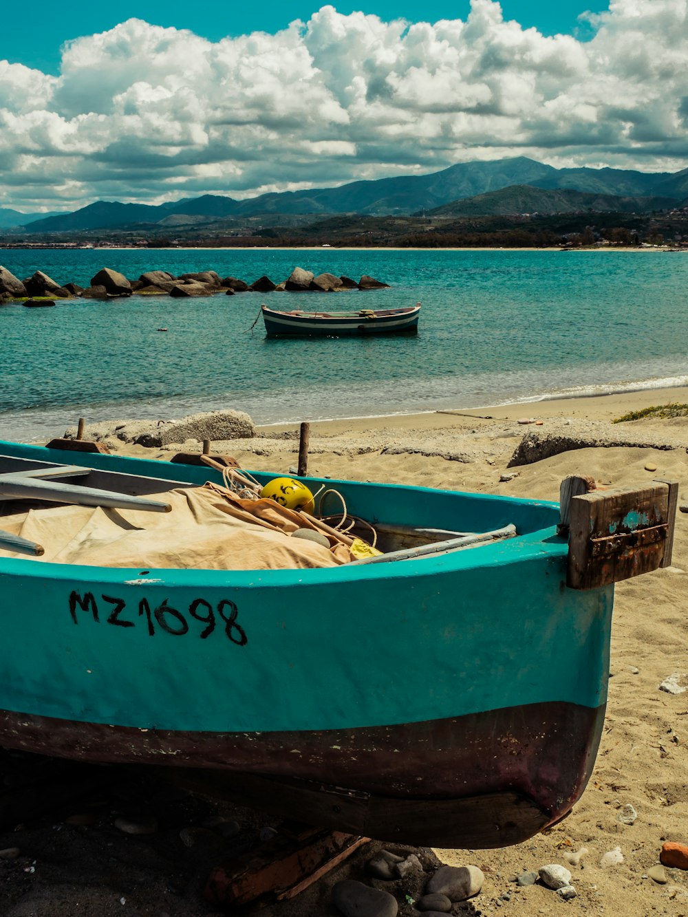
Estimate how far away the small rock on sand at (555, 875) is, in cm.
305.1
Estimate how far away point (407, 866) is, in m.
3.205
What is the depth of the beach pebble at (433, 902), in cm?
294.7
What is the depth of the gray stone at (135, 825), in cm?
332.6
